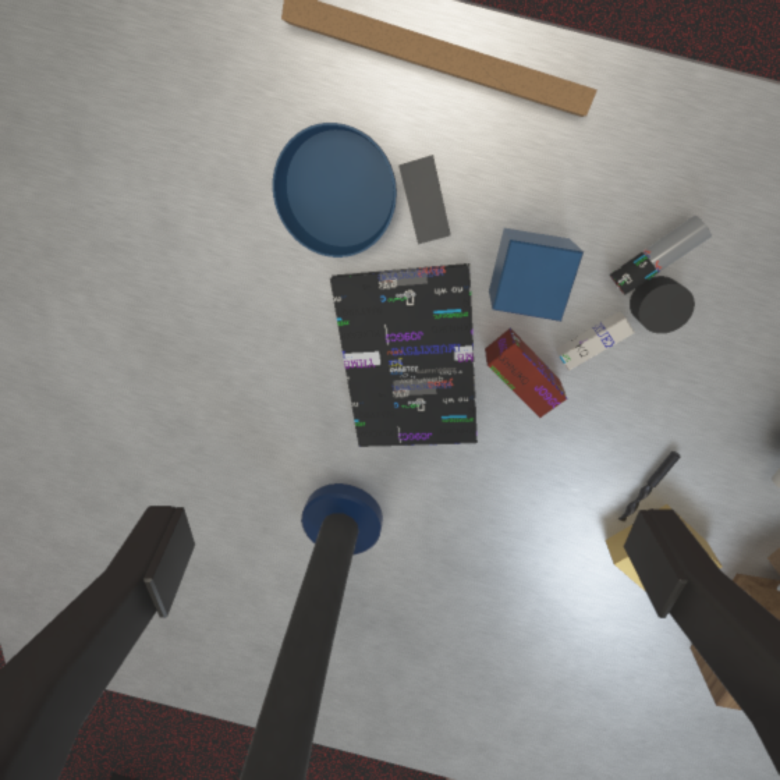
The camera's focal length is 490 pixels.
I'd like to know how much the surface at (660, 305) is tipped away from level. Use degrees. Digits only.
0

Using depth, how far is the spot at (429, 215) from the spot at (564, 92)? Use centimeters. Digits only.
12

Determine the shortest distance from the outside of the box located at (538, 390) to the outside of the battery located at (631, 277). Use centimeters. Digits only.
8

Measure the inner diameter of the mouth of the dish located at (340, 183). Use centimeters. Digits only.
9

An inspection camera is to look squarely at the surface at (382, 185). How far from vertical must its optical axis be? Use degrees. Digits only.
0

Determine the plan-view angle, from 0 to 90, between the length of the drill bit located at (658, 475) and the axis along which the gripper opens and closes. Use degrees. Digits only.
71

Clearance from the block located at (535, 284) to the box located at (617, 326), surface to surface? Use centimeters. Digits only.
4

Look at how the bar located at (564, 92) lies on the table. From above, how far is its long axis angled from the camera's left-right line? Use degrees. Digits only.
15

